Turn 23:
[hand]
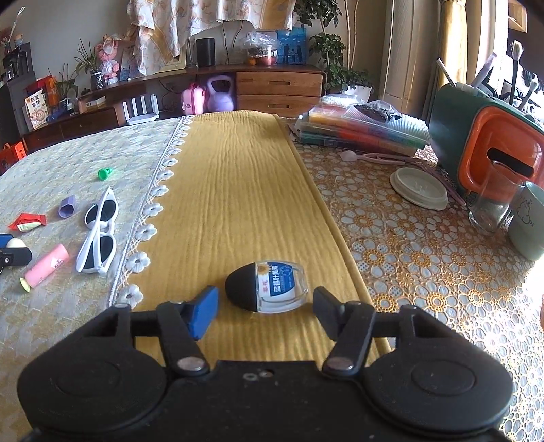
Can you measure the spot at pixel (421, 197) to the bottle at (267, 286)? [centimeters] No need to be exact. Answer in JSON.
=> {"estimate_cm": 21}
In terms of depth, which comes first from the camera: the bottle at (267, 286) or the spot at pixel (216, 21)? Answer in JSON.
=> {"estimate": "bottle at (267, 286)"}
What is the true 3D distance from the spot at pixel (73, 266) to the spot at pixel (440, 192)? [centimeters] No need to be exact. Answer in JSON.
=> {"estimate_cm": 41}
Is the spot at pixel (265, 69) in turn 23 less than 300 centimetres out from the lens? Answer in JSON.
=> {"estimate": true}
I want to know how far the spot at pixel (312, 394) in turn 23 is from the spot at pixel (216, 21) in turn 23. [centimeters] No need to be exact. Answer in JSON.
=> {"estimate_cm": 178}
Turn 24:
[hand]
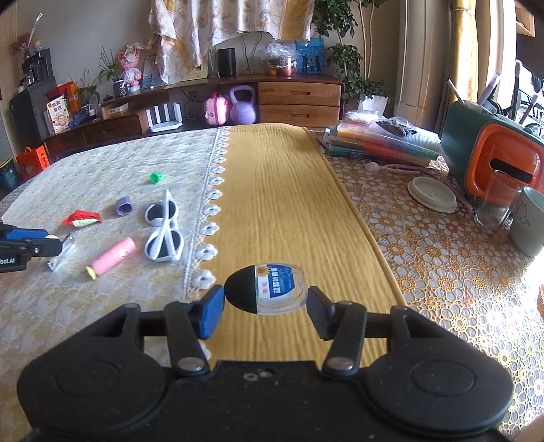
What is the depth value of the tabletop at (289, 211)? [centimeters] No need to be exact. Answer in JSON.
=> {"estimate_cm": 29}
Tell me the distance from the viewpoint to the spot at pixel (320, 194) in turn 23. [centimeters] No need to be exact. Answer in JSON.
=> {"estimate_cm": 26}
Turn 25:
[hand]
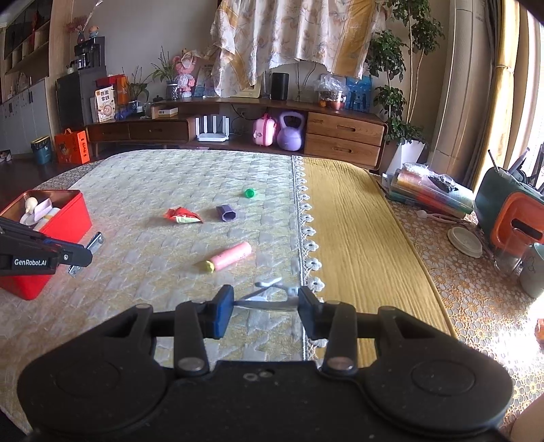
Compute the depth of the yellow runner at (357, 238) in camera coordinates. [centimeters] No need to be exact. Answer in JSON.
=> {"estimate_cm": 36}
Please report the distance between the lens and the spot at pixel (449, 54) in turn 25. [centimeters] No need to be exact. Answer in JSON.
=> {"estimate_cm": 101}
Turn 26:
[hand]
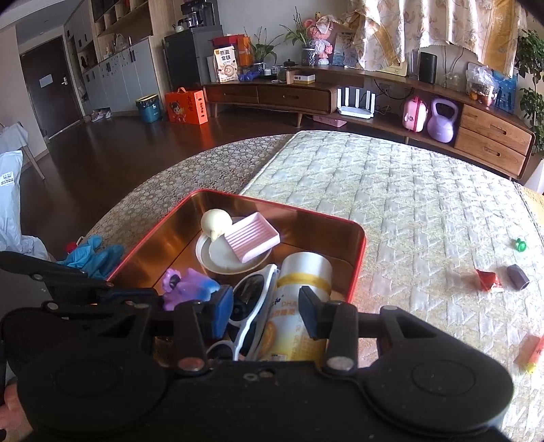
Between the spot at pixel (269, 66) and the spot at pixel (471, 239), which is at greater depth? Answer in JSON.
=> {"estimate": "spot at pixel (269, 66)"}
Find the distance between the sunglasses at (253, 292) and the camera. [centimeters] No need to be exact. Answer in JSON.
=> {"estimate_cm": 19}
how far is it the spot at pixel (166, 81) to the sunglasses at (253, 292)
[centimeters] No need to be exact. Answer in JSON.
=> {"estimate_cm": 283}
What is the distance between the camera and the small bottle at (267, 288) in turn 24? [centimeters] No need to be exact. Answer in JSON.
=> {"estimate_cm": 14}
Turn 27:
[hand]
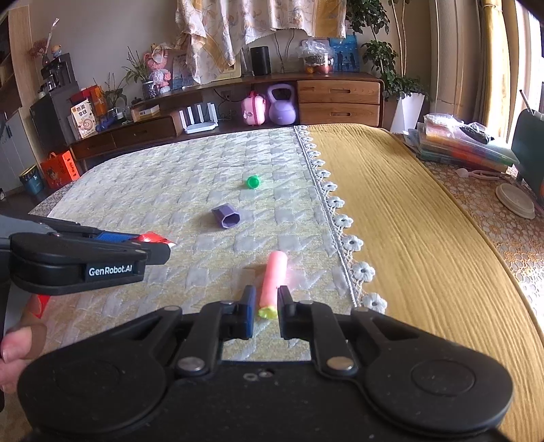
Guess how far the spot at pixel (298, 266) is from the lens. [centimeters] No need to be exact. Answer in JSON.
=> {"estimate_cm": 22}
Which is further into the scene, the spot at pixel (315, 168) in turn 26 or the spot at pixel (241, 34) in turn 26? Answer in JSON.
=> {"estimate": "spot at pixel (241, 34) in turn 26"}
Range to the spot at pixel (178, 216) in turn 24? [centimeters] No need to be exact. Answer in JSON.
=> {"estimate_cm": 29}
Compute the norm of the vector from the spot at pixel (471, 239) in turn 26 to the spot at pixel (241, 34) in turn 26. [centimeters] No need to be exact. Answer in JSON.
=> {"estimate_cm": 233}
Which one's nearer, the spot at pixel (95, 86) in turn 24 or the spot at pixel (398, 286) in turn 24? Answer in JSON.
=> {"estimate": "spot at pixel (398, 286) in turn 24"}
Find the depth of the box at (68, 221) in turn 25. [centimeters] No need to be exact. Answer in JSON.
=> {"estimate_cm": 29}
